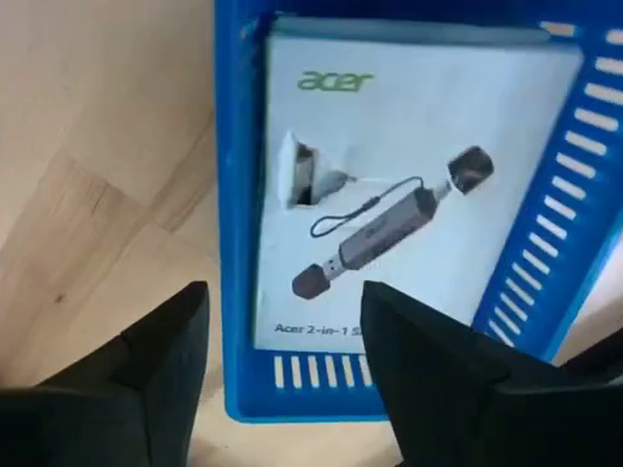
**How far across, left or right, is the white rectangular packet seen at <399, 195> from the jaws? Report lengths in meters. No need to be exact.**
0.04 meters right

**How far across, left or right, is the blue bin seen at <567, 234> from the jaws? Report lengths in meters. No need to be exact.**
0.09 meters right

**How far to go forward till I'm level with the white rectangular packet seen at <399, 195>? Report lengths in meters. No need to be exact.**
0.03 meters

**Depth reading at the blue bin seen at <567, 234>? Report lengths in meters. No need to be exact.**
0.13 meters

